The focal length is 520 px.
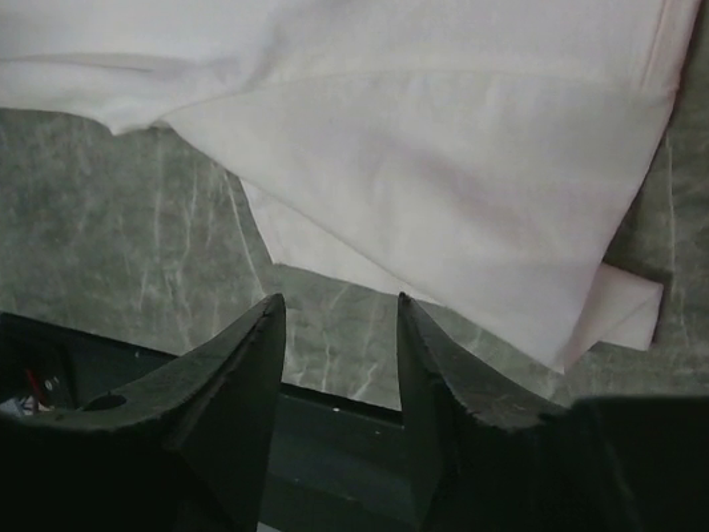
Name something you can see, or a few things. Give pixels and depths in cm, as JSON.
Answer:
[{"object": "layered cloth", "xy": [454, 125], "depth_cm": 20.2}]

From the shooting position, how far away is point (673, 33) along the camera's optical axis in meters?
0.154

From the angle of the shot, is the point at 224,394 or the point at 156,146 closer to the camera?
the point at 224,394

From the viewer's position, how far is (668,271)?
0.596 ft

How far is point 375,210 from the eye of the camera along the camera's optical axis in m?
0.227

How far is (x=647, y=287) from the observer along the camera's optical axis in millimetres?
186

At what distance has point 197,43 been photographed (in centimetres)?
25.8

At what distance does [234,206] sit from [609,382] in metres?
0.201

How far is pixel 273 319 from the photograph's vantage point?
5.05 inches

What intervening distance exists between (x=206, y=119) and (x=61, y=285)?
0.257 meters

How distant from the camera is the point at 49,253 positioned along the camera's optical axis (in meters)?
0.421

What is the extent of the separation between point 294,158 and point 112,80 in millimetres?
124

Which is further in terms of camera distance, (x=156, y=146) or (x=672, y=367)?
(x=156, y=146)

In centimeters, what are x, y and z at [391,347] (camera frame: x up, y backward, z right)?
(-4.1, -26.3, 1.9)

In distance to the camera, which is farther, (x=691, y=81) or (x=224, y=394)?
(x=691, y=81)

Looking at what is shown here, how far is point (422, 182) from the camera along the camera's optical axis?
216mm

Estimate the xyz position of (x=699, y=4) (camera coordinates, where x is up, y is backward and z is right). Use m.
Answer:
(0.078, -0.149, 0.102)

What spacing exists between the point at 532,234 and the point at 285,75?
130mm
